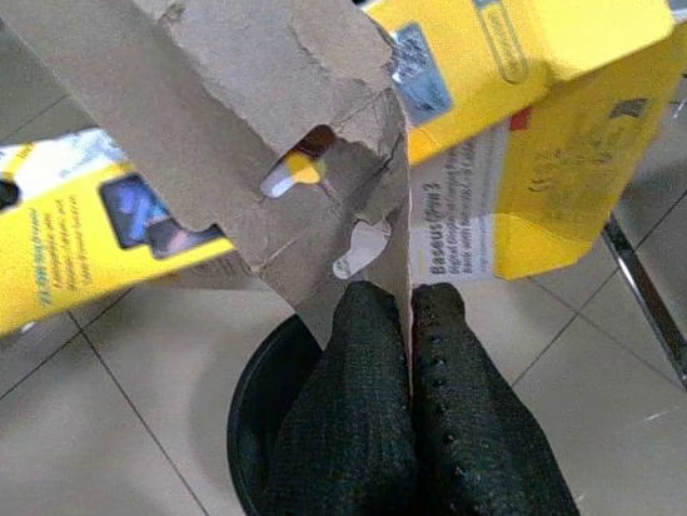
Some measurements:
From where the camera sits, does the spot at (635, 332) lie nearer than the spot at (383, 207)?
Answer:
no
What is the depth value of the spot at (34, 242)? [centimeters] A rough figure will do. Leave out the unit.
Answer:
14
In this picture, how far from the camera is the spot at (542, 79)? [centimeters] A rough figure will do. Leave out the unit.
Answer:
10
